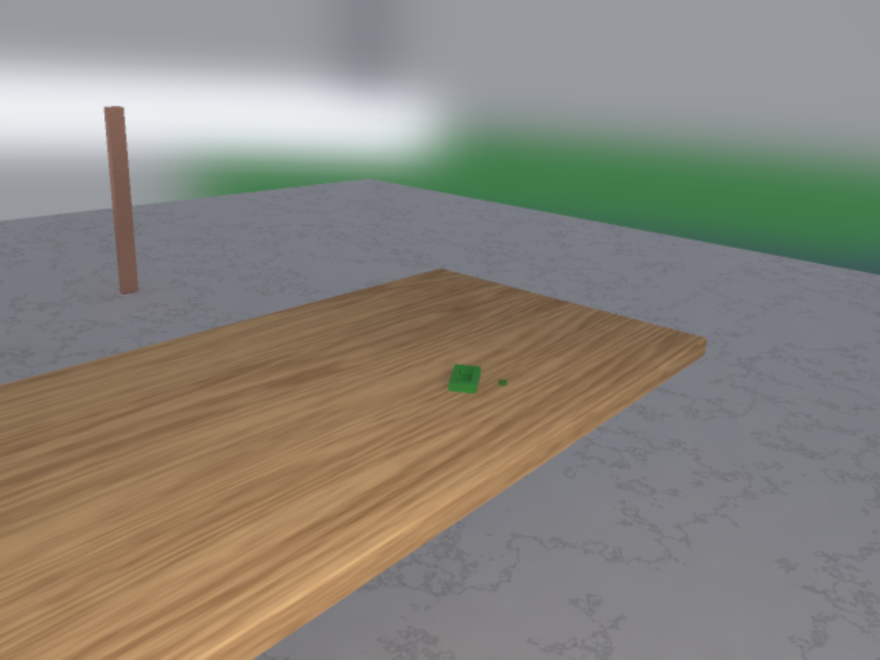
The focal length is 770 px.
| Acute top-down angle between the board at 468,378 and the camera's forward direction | 7° |
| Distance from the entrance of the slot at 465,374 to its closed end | 0.8 cm |
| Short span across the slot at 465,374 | 1.7 cm |
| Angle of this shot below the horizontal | 19° |
